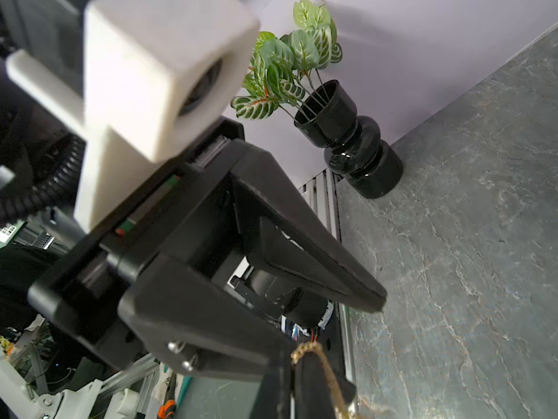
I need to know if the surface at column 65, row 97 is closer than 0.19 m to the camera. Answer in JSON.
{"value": true}
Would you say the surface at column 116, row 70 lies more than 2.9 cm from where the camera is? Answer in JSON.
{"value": true}
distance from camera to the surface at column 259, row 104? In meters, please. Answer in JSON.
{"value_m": 0.444}
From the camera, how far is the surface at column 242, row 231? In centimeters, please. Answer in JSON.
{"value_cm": 16.0}
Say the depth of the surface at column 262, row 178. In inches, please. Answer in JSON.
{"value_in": 5.2}
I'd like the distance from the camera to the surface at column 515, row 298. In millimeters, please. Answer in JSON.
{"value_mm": 309}
